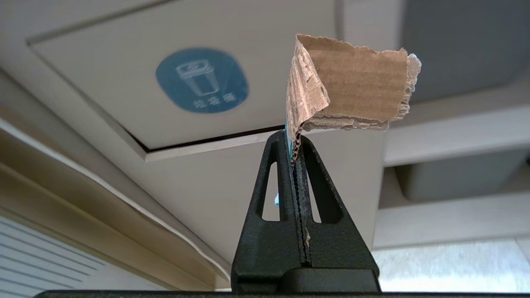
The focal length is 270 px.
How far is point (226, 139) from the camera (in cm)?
38.8
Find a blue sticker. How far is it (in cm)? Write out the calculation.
Pixel: (201, 80)
Edges: (157, 80), (246, 80)
Size in the image = 246 - 157 = 89 px
Real size ≈ 9.8 cm
Depth = focal length · real size / size in the image = 270 · 9.8 / 89 = 29.7 cm
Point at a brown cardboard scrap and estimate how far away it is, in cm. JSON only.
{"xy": [350, 89], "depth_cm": 12.5}
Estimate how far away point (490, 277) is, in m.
0.652
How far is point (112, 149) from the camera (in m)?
0.389
